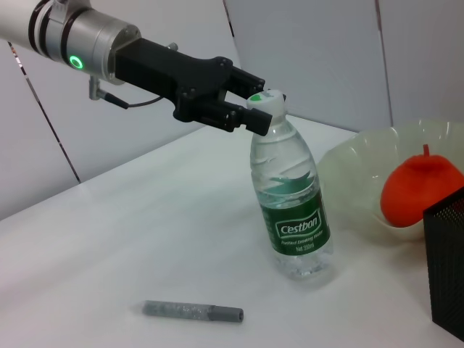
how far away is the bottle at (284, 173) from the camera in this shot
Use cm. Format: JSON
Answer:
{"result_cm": 38.8}
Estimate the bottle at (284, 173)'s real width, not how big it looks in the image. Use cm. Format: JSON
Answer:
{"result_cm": 5.9}
